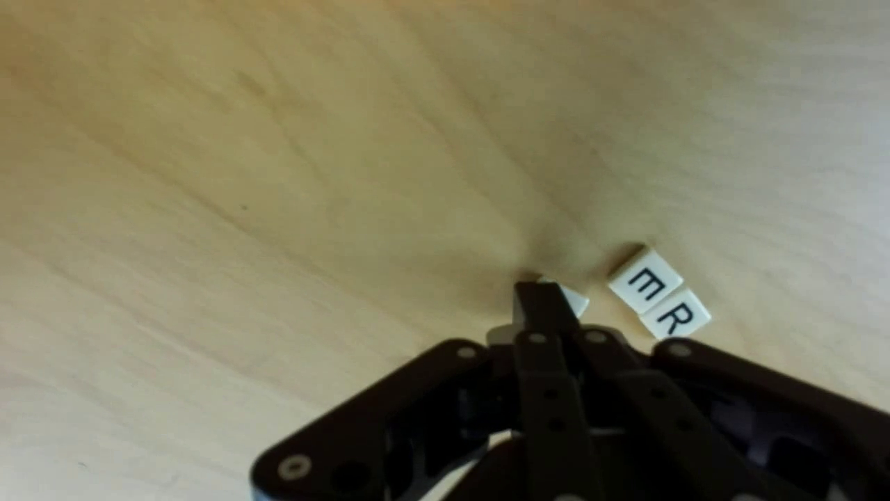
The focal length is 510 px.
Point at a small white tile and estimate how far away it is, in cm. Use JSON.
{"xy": [644, 280], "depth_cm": 16.9}
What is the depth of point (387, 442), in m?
0.09
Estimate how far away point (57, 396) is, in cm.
19.1
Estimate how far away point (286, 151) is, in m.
0.15
